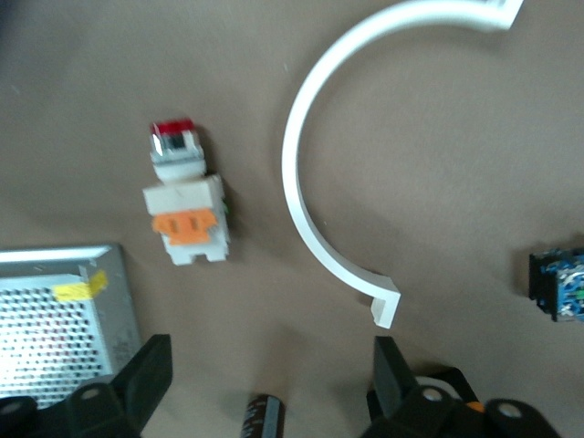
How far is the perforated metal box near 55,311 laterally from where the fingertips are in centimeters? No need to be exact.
13 cm to the left or so.

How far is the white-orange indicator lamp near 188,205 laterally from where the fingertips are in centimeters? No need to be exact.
5 cm to the left or so.

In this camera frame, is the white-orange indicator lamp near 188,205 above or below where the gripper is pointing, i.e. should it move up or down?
Go up.

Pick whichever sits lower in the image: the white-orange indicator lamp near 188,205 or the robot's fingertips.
In the image, the robot's fingertips appear lower than the white-orange indicator lamp near 188,205.

